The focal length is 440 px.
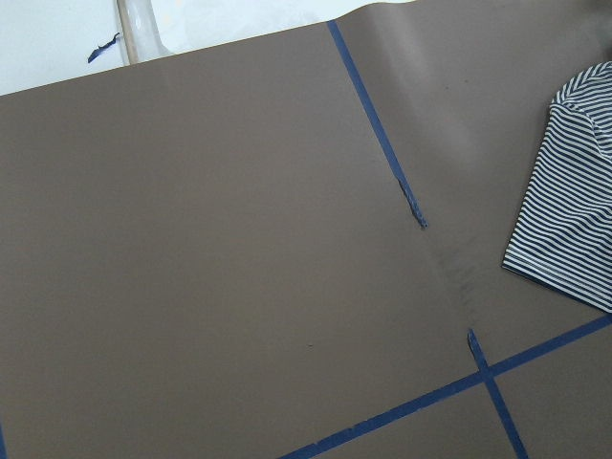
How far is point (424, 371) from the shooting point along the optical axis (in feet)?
1.313

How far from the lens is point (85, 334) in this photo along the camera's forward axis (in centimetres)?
37.6

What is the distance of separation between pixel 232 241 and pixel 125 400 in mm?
160

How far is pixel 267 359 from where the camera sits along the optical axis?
388 millimetres

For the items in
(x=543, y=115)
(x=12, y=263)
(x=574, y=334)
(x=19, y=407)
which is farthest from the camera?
(x=543, y=115)

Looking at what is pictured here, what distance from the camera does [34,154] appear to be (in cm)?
41.3

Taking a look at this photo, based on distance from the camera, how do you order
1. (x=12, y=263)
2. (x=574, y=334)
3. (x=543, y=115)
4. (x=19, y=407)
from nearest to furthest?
(x=19, y=407)
(x=12, y=263)
(x=574, y=334)
(x=543, y=115)

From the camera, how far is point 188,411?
36.9cm

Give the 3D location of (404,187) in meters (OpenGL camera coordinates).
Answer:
(0.099, 0.045, -0.448)

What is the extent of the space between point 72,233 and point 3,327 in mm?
94

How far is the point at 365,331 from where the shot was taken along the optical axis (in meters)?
0.404

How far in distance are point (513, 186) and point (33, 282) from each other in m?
0.468

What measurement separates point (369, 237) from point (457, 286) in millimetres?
96

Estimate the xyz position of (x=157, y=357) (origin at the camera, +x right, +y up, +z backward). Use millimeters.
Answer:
(-127, -106, -378)

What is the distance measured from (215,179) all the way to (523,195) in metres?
0.316

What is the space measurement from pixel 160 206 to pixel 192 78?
0.140 metres

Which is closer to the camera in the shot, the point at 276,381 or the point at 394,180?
the point at 276,381

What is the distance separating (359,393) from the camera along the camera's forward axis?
388 millimetres

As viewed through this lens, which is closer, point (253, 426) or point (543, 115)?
point (253, 426)

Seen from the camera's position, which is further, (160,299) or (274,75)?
(274,75)

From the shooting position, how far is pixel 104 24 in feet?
1.849

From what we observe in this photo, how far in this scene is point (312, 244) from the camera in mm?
421

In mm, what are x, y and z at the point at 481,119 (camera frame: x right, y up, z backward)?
(190, 123, -483)
